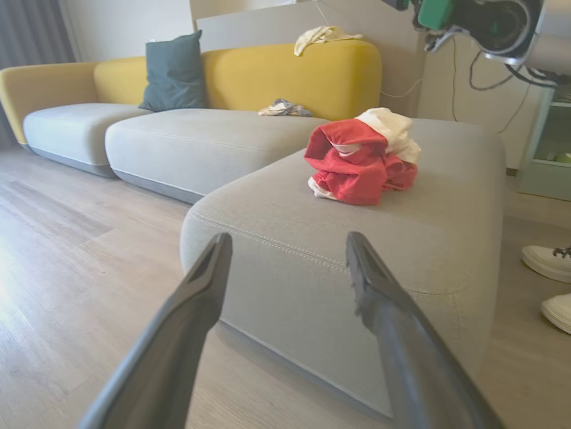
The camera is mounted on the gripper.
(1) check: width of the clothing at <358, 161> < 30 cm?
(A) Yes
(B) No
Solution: A
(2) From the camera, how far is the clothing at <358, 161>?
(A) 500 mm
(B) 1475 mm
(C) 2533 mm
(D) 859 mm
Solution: A
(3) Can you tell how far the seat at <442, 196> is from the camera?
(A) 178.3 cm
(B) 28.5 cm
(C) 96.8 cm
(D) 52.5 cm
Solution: D
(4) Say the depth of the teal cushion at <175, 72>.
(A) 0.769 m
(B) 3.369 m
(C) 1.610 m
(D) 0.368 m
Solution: C
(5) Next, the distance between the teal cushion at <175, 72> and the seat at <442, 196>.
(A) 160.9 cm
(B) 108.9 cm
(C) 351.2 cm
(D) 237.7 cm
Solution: A
